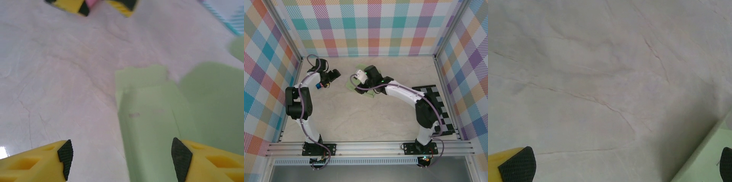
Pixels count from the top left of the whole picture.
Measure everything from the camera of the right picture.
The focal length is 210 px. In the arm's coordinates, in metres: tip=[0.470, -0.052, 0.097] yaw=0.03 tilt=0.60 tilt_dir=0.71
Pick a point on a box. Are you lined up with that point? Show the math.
Box: at (708, 164)
Where the gripper would land, going straight down: (581, 119)
Error right in the image ≈ 0.140 m
Error up in the image ≈ -0.070 m
Image right, in the arm's axes = (cos(yaw), sin(yaw)) = (cos(0.03), sin(0.03)) = (1.000, 0.030)
Image up, in the arm's axes = (-sin(yaw), cos(yaw)) = (-0.030, 1.000)
Move = error right × image right + error up × image up = 0.140 × (1.000, 0.030) + (-0.070) × (-0.030, 1.000) = (0.142, -0.066) m
Goal = tip + move = (0.470, -0.052) + (0.142, -0.066) = (0.612, -0.118) m
Length of the move = √(0.142² + (-0.066)²) = 0.157 m
Lined up (within 0.02 m)? 0.157 ≥ 0.02, so no
